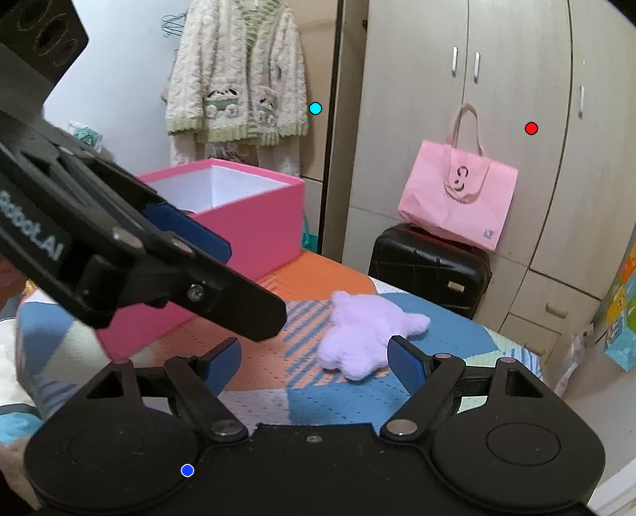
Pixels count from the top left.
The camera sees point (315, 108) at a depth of 1121 mm.
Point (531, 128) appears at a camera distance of 627 mm.
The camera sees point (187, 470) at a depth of 42 mm.
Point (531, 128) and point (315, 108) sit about 856 mm from each other.
